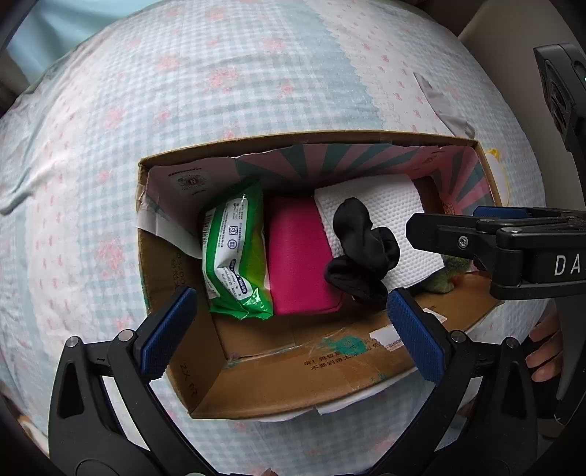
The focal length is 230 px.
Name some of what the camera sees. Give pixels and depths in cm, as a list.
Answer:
- grey cloth [440, 106]: 29.4 cm
- black sock [363, 253]: 15.3 cm
- green wipes pack [236, 253]: 15.8 cm
- white paper roll [381, 209]: 18.5 cm
- pink block [302, 256]: 17.6 cm
- cardboard box [293, 381]: 13.0 cm

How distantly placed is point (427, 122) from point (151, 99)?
1.342 feet

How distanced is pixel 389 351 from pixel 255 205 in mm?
151

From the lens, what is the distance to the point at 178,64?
0.243 meters

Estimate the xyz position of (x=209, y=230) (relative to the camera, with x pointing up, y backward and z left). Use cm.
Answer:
(-0.5, -17.0, 6.6)

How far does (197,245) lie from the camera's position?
0.590 feet

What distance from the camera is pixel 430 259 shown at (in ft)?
0.586

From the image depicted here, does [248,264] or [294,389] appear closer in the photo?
[294,389]

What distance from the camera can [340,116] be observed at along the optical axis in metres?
0.260

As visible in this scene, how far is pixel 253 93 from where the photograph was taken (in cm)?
24.9

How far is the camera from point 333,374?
0.427 feet

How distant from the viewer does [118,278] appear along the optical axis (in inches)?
7.48

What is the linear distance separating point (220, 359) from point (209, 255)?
0.322 ft

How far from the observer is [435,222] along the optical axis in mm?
91

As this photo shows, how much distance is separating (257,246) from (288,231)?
28 mm

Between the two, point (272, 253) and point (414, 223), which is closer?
point (414, 223)

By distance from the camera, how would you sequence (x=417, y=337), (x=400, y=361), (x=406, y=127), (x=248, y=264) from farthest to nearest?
(x=406, y=127) > (x=248, y=264) > (x=400, y=361) > (x=417, y=337)

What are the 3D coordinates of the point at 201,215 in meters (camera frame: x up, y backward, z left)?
(0.008, -0.190, 0.081)
